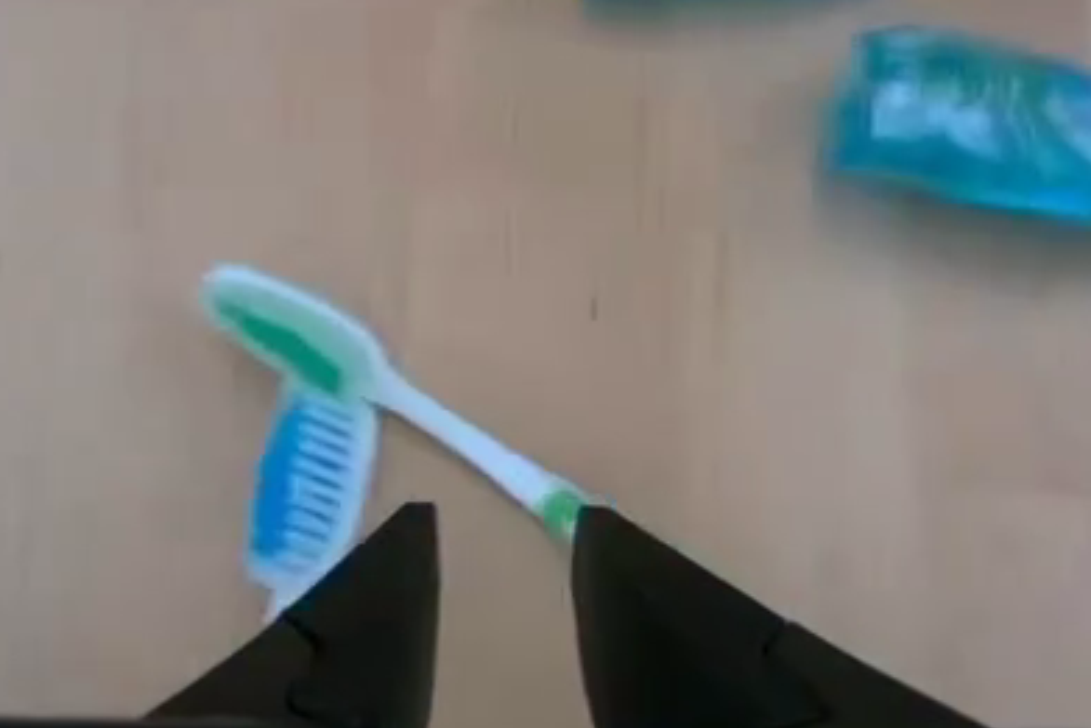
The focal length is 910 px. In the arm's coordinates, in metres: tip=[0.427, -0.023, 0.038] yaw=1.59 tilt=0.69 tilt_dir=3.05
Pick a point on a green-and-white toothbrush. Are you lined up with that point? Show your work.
Green-and-white toothbrush: at (386, 391)
Going straight down, the gripper lands at: (458, 585)
Error right in the image ≈ -0.012 m
Error up in the image ≈ 0.032 m
Image right, in the arm's axes = (cos(yaw), sin(yaw)) = (cos(1.59), sin(1.59)) = (-0.019, 1.000)
Image up, in the arm's axes = (-sin(yaw), cos(yaw)) = (-1.000, -0.019)
Move = error right × image right + error up × image up = -0.012 × (-0.019, 1.000) + 0.032 × (-1.000, -0.019) = (-0.032, -0.013) m
Target = tip + move = (0.427, -0.023) + (-0.032, -0.013) = (0.395, -0.036) m
Distance to move = √((-0.032)² + (-0.013)²) = 0.035 m
Lined up (within 0.02 m)? 0.035 ≥ 0.02, so no
